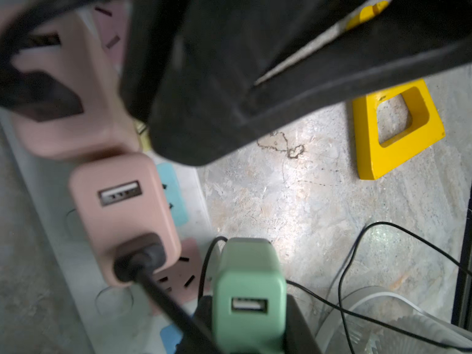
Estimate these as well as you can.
Input: distance from fingertips to the green USB plug block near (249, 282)?
[A] 1.5 inches
[B] 2.6 inches
[C] 0.5 inches
[D] 0.9 inches
Output: [A] 1.5 inches
